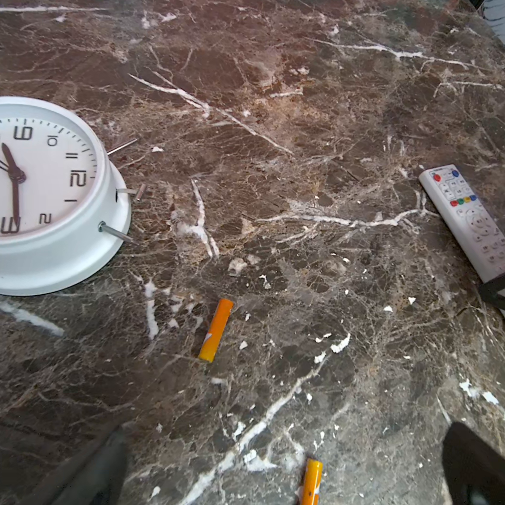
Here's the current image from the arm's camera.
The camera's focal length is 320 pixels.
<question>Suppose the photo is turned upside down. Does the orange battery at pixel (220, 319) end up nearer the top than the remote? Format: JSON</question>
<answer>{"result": "yes"}</answer>
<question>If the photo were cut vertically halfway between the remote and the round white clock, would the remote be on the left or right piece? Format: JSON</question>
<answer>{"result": "right"}</answer>
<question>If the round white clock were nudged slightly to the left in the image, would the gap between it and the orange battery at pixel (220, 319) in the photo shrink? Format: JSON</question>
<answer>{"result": "no"}</answer>
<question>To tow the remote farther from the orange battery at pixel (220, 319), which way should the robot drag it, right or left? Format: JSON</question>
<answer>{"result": "right"}</answer>
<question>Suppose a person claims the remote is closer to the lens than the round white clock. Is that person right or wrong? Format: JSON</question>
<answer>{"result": "wrong"}</answer>
